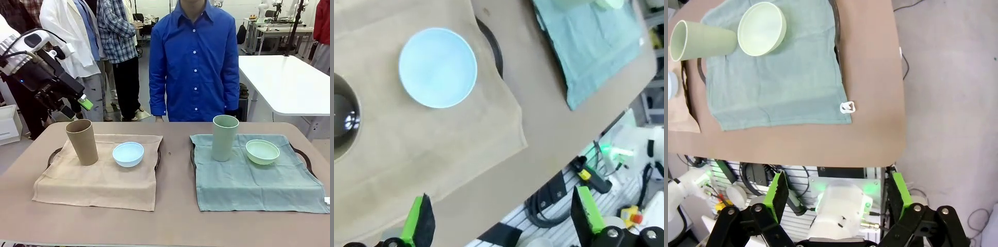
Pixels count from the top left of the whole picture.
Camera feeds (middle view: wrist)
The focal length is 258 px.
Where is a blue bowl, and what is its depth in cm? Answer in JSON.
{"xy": [437, 68], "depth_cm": 35.5}
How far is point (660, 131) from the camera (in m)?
0.687
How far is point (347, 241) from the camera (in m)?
0.332
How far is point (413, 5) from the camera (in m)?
0.380
